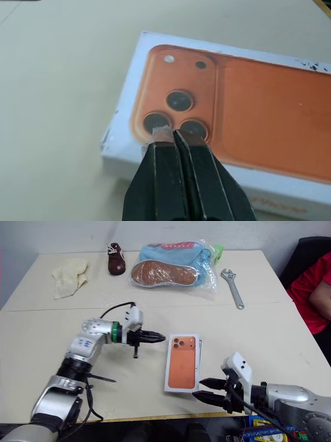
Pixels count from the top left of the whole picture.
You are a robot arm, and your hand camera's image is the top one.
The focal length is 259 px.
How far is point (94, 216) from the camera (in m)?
0.146
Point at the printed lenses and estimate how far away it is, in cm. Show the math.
Pixel: (179, 109)
Edges: (166, 100), (193, 100)
Span in pixels = 193 - 166 = 27 px
Physical span ≈ 1.4 cm
Distance = focal length * physical span / span in pixels = 259 * 1.4 / 27 = 13.4 cm
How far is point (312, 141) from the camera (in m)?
0.129
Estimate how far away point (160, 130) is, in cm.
9.2
